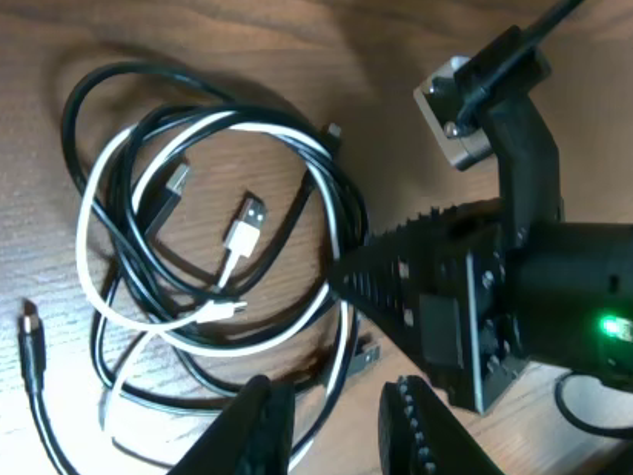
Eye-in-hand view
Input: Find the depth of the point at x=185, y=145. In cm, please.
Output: 21.6 cm.
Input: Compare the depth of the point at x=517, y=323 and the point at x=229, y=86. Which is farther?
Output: The point at x=229, y=86.
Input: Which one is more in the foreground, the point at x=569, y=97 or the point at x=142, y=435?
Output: The point at x=142, y=435.
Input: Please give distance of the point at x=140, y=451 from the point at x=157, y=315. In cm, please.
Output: 6.6 cm.
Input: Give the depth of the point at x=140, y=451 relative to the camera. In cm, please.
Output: 23.5 cm.
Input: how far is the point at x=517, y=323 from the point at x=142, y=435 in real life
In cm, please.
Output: 17.4 cm.
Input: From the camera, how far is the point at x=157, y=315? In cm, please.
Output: 22.5 cm.
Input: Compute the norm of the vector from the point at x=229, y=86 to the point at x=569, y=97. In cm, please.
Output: 27.1 cm.
